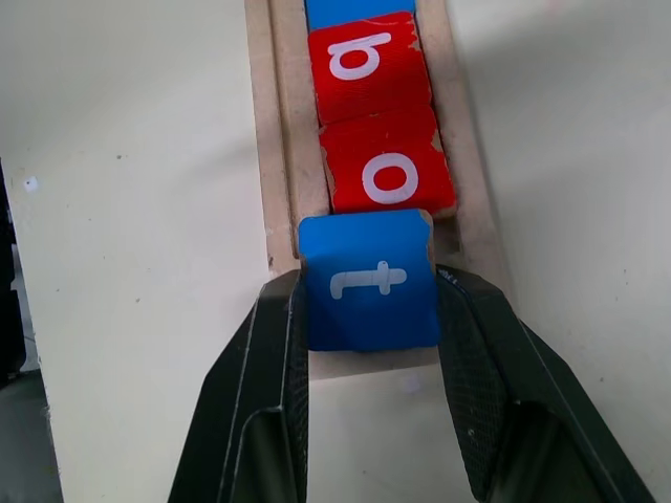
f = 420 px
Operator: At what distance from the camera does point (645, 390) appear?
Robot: 4.4 in
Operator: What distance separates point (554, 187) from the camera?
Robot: 4.8 in
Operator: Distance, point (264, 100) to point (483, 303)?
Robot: 4.0 in
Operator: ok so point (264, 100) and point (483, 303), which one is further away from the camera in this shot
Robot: point (264, 100)
